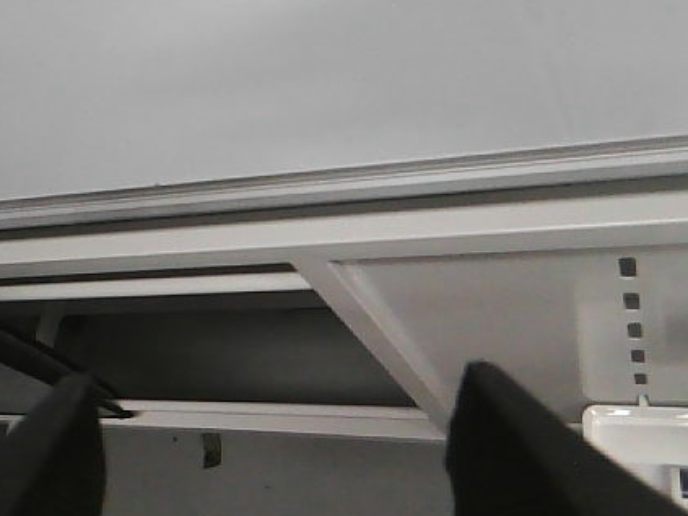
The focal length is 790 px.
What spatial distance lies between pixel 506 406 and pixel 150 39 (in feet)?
0.63

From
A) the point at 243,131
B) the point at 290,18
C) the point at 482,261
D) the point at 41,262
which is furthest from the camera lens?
the point at 41,262

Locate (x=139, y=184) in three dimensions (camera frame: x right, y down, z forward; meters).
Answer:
(-0.088, -0.031, 0.337)

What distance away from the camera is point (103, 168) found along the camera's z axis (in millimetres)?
329

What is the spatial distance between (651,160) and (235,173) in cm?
15.4

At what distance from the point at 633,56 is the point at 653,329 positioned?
241 mm

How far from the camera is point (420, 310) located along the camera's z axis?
453 mm

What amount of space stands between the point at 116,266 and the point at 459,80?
23.0cm

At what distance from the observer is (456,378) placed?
0.56 meters

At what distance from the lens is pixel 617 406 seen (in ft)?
1.88

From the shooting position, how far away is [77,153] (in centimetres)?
32.0

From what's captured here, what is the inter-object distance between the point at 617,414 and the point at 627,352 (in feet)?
0.35

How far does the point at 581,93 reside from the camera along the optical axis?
25.7cm

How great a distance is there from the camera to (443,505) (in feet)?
3.56

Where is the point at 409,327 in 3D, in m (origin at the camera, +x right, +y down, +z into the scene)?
(0.038, 0.041, 0.478)

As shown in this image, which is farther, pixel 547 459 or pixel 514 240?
pixel 514 240

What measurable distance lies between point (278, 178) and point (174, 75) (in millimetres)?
71

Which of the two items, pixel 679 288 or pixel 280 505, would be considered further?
pixel 280 505

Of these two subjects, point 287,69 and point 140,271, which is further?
point 140,271

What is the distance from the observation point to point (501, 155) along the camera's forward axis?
290 mm

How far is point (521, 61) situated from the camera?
0.24 m

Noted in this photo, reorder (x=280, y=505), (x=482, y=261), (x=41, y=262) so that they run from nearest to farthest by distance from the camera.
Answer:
1. (x=482, y=261)
2. (x=41, y=262)
3. (x=280, y=505)

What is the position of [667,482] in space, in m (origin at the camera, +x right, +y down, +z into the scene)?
(0.204, 0.142, 0.538)
